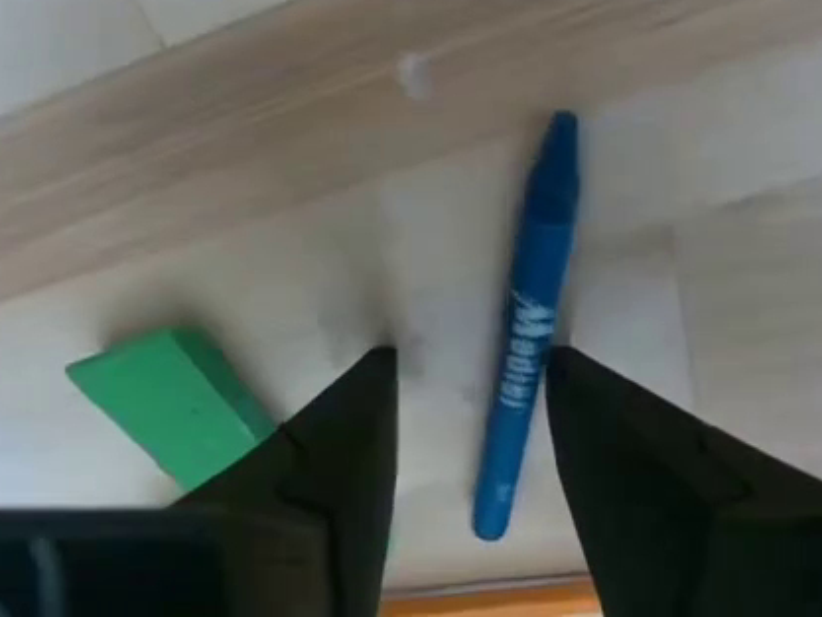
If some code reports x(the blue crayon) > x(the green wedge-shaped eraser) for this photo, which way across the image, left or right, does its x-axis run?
Right.
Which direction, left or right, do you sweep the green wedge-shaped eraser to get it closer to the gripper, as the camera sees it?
Right.
